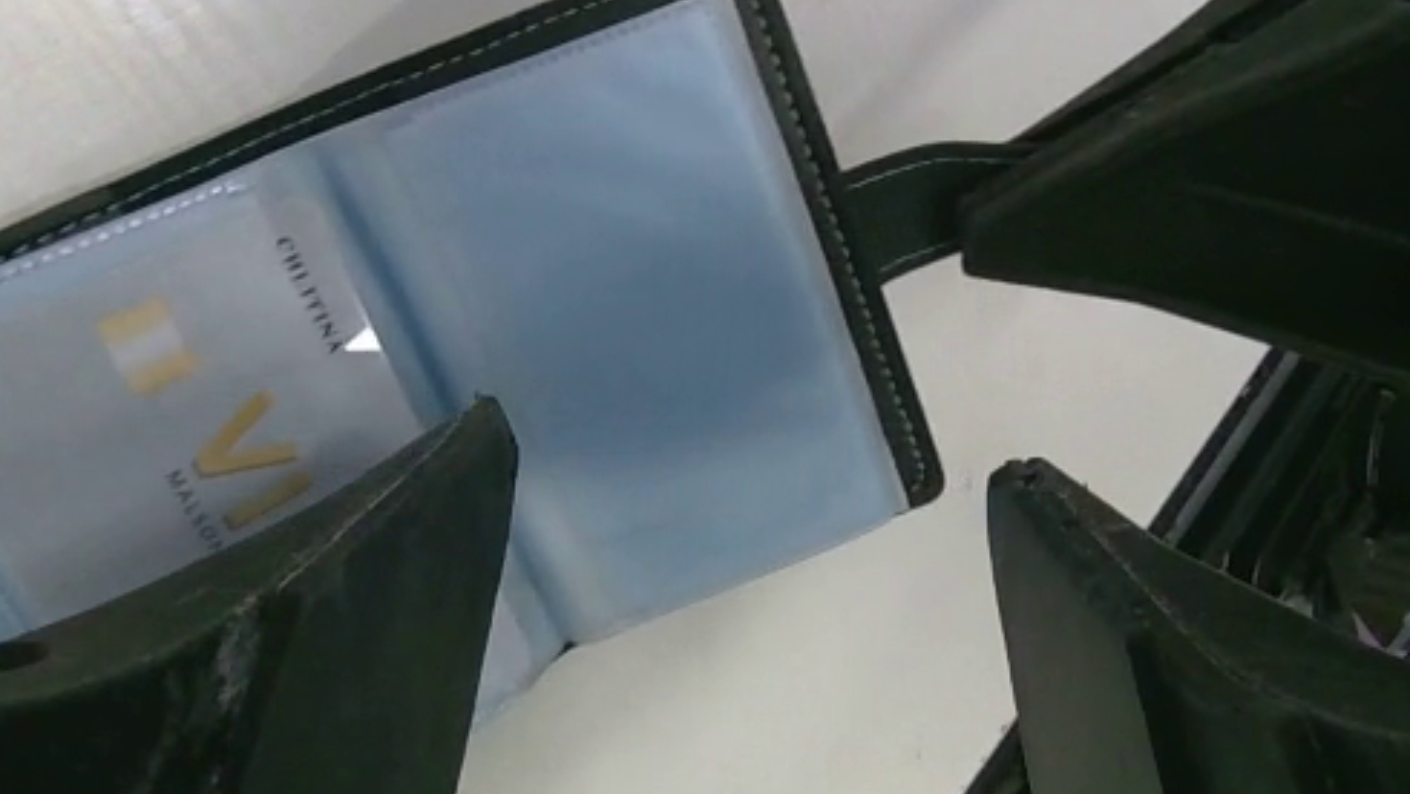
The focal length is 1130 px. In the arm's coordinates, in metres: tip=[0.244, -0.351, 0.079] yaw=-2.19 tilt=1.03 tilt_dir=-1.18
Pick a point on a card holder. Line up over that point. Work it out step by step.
Card holder: at (571, 217)
Where the gripper would land: (596, 453)
Error right in the picture ≈ -0.008 m
Error up in the picture ≈ 0.036 m
Picture right, in the arm's axes = (cos(yaw), sin(yaw)) = (cos(-2.19), sin(-2.19)) = (-0.580, -0.814)
Picture up, in the arm's axes = (-sin(yaw), cos(yaw)) = (0.814, -0.580)
Move = error right × picture right + error up × picture up = -0.008 × (-0.580, -0.814) + 0.036 × (0.814, -0.580) = (0.034, -0.014) m
New position = tip + move = (0.244, -0.351) + (0.034, -0.014) = (0.278, -0.365) m
Distance to move = √(0.034² + (-0.014)²) = 0.037 m
Lined up before moving (within 0.02 m)? 0.037 ≥ 0.02, so no
